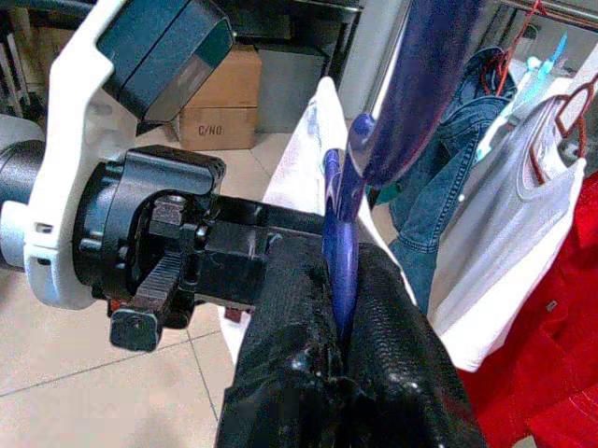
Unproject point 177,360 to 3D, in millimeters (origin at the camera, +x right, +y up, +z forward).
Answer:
(-278, -329, 896)

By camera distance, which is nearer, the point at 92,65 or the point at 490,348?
the point at 92,65

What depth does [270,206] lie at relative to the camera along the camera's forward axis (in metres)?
0.143

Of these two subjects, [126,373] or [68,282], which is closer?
[68,282]

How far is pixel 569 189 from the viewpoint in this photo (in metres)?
0.423

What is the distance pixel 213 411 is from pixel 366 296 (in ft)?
2.936

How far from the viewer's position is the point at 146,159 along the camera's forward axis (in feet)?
0.369

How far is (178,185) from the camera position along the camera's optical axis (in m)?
0.114

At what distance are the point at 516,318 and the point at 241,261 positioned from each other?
0.553m

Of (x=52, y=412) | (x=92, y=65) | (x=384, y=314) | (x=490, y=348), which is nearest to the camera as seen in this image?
(x=384, y=314)

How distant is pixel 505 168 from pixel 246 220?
1.912 feet

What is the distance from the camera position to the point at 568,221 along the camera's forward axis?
0.407 m

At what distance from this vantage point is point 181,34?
0.103 m

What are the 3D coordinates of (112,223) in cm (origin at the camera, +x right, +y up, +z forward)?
(-5.3, 0.0, 11.1)

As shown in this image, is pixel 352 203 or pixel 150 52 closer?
pixel 352 203

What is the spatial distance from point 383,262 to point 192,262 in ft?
0.220

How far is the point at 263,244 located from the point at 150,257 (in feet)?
0.123

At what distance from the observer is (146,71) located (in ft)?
0.348

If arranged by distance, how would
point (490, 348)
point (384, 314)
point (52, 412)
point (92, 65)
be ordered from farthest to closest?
point (52, 412), point (490, 348), point (92, 65), point (384, 314)

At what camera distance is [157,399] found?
2.756ft

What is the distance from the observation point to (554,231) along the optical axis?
41.5 centimetres

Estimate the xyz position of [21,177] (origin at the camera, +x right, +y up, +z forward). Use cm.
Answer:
(-8.1, 1.3, 11.2)

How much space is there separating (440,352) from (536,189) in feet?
1.729
